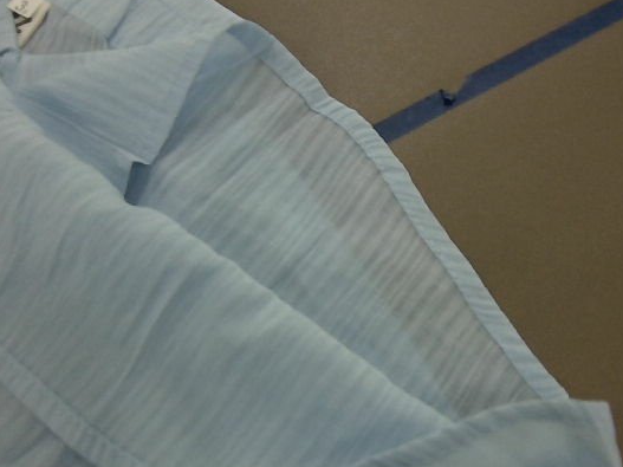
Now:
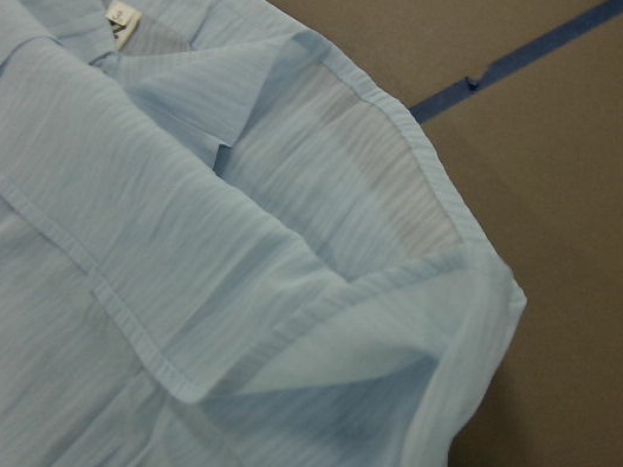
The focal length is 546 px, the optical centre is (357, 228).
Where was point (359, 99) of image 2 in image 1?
[310, 110]
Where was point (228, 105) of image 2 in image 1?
[147, 115]
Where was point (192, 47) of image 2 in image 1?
[109, 45]
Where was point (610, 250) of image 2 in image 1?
[622, 306]
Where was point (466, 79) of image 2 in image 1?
[440, 93]
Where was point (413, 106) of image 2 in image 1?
[377, 123]
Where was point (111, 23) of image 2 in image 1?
[14, 14]
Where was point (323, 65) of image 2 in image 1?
[264, 65]
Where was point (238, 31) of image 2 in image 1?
[166, 27]
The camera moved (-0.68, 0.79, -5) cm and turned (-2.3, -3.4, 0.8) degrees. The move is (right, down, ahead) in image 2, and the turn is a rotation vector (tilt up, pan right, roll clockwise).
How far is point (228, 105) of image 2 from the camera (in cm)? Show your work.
In image 1: (147, 115)
Lens distortion: small
Without the rotation = (147, 115) rotated by (2.3, 3.4, -0.8) degrees = (180, 97)
Parallax in x = 180 - 228 = -48 px
Pixels from centre = 180 - 357 = -177 px
Depth = (focal length * move right - pixels from centre * move ahead) / parallax = (546 * (-0.68) - (-177) * (-5)) / (-48) = (-371.28 - 885) / (-48) = -1256.28 / (-48) = 26.2 cm
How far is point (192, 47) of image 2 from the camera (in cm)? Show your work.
In image 1: (109, 45)
Lens distortion: small
Without the rotation = (109, 45) rotated by (2.3, 3.4, -0.8) degrees = (141, 28)
Parallax in x = 141 - 192 = -51 px
Pixels from centre = 141 - 357 = -216 px
Depth = (focal length * move right - pixels from centre * move ahead) / parallax = (546 * (-0.68) - (-216) * (-5)) / (-51) = (-371.28 - 1080) / (-51) = -1451.28 / (-51) = 28.5 cm
